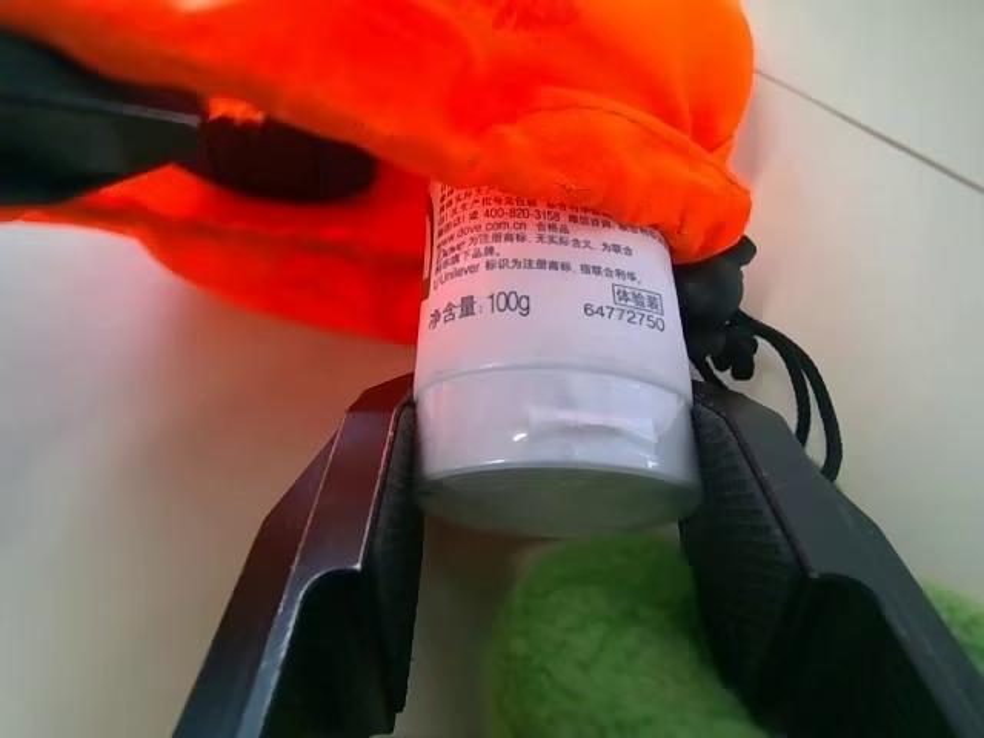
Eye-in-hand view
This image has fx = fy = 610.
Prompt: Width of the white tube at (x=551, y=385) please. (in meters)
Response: 0.035 meters

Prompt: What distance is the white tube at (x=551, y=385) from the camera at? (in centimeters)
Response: 7.1 centimeters

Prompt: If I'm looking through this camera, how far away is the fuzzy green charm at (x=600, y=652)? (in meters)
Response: 0.076 meters

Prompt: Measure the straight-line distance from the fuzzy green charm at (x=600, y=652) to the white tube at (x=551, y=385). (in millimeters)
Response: 35 millimeters

